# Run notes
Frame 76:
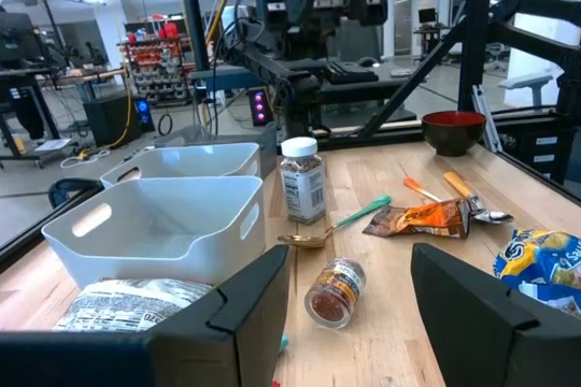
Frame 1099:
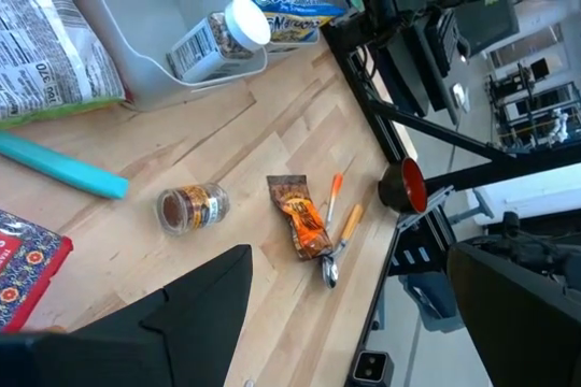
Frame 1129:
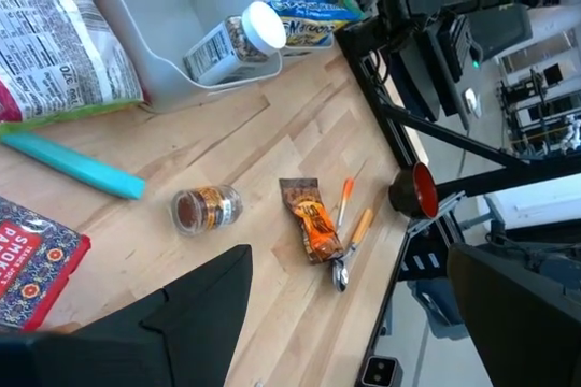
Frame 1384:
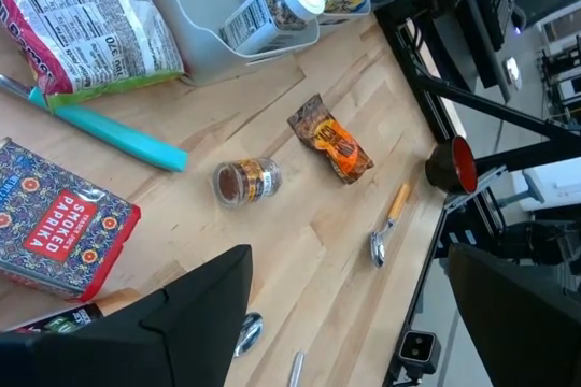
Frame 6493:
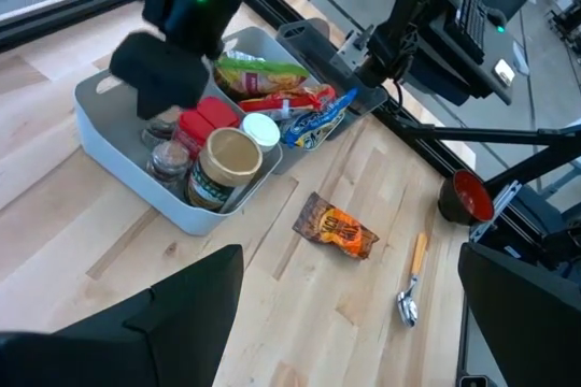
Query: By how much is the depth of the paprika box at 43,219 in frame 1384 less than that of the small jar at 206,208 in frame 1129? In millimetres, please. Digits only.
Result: 113
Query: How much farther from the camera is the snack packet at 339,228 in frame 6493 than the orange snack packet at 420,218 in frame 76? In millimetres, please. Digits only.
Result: 103
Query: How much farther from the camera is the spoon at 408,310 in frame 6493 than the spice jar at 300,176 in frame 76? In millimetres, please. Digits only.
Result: 87
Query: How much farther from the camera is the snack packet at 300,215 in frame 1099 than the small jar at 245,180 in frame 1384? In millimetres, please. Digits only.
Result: 154
